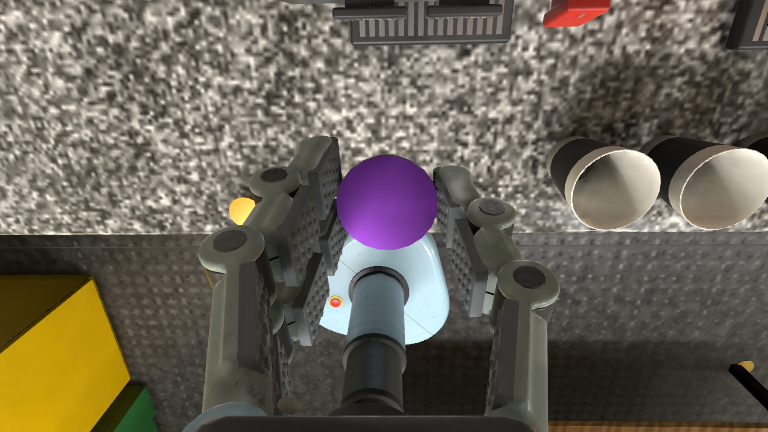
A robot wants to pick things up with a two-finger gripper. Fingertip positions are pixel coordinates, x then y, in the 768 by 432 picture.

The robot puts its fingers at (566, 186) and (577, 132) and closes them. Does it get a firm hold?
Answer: No

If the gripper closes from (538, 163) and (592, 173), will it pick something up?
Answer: Yes

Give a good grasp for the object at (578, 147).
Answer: [[542, 195], [609, 127]]

